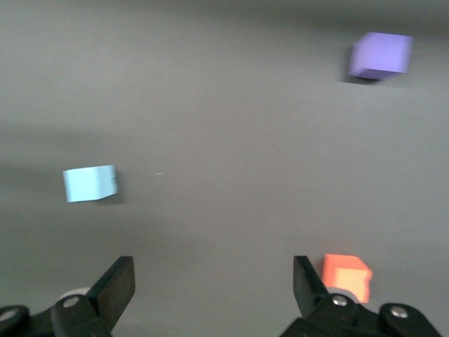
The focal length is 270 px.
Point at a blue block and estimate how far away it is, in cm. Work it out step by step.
Position in the image: (86, 182)
Opposite edges: (88, 168), (91, 199)
Size in pixels = sqrt((91 - 88)^2 + (199 - 168)^2) = 31 px
Real size ≈ 5.9 cm
Distance = focal length * real size / size in pixels = 270 * 5.9 / 31 = 51.4 cm
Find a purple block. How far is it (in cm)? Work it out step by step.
Position in the image: (381, 54)
Opposite edges: (378, 78), (383, 33)
Size in pixels = sqrt((383 - 378)^2 + (78 - 33)^2) = 45 px
Real size ≈ 7.5 cm
Distance = focal length * real size / size in pixels = 270 * 7.5 / 45 = 45.0 cm
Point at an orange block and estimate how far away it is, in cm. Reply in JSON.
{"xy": [345, 272], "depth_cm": 49.7}
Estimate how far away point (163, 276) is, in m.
0.574
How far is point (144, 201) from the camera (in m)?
0.559
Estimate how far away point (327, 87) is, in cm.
51.8
